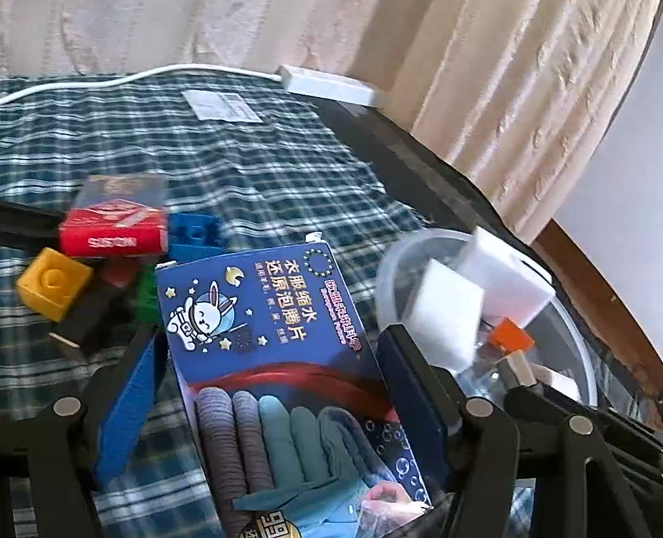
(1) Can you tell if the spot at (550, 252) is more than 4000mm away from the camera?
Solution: No.
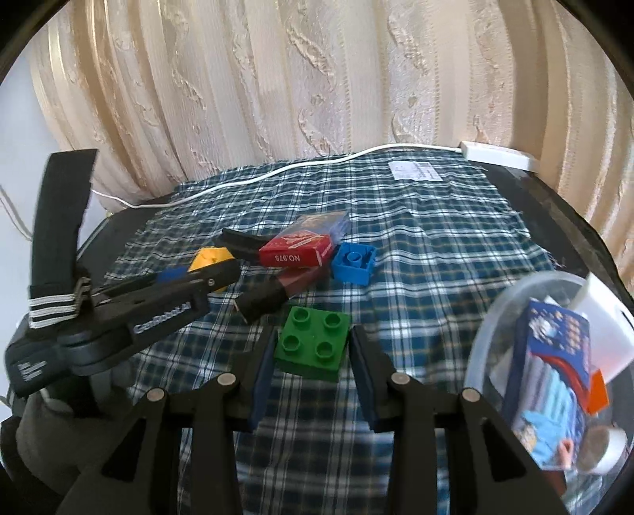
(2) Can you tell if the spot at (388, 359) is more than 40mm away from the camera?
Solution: Yes.
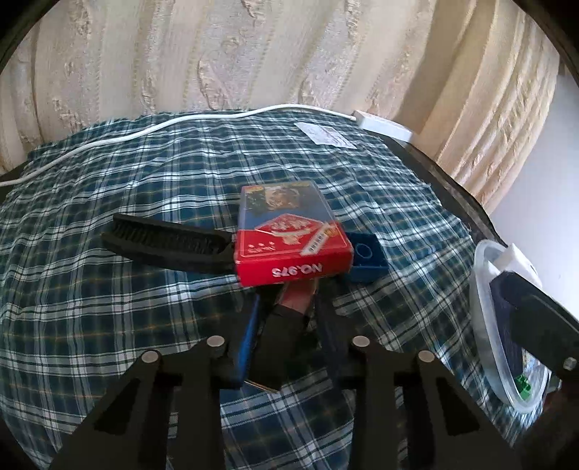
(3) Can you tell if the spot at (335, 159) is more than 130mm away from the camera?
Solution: Yes.
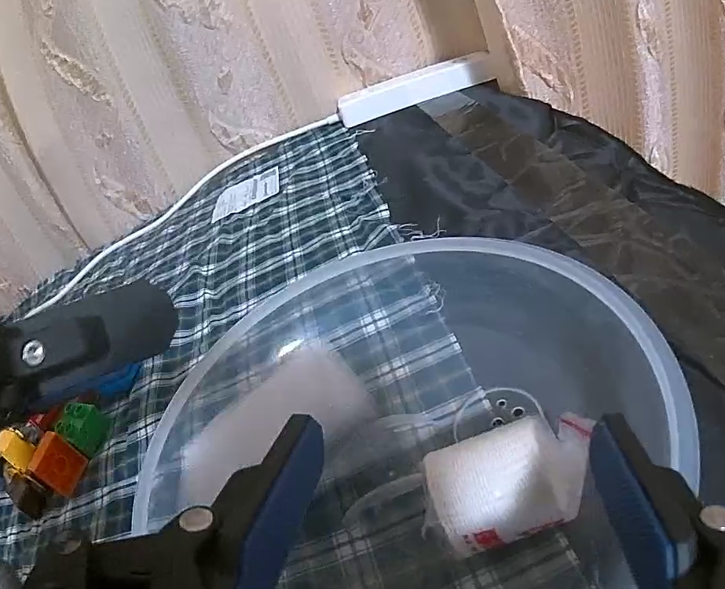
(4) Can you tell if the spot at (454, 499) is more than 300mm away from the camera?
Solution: No.
